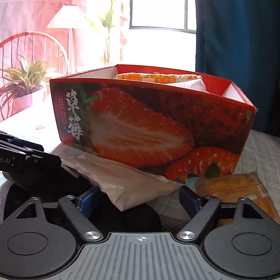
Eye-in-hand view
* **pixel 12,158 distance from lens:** 105 mm
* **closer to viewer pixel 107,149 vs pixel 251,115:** Pixel 251,115
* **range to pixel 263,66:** 316 mm
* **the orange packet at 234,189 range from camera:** 150 mm
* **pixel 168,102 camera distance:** 171 mm
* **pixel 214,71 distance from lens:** 428 mm
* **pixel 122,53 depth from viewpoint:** 950 mm
